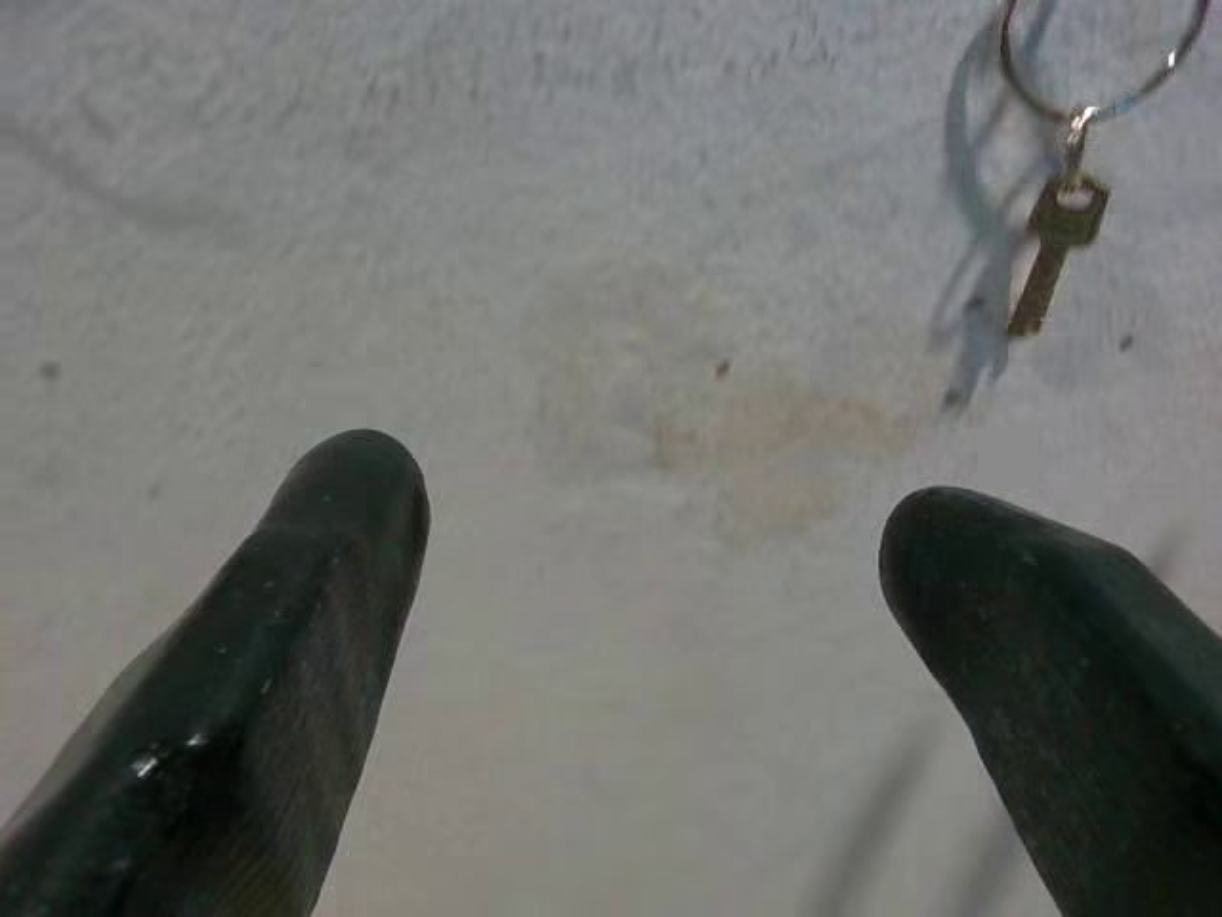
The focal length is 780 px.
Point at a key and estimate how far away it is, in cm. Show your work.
Position in the image: (1066, 224)
Edge pixels: (1027, 335), (1079, 178)
Size in the image = √((1079 − 1027)² + (335 − 178)²) = 165 px
Actual size ≈ 3.9 cm
Depth = focal length × actual size ÷ size in the image = 780 × 3.9 ÷ 165 = 18.4 cm
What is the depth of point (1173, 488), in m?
0.235
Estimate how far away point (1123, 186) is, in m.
0.182
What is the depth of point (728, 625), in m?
0.232
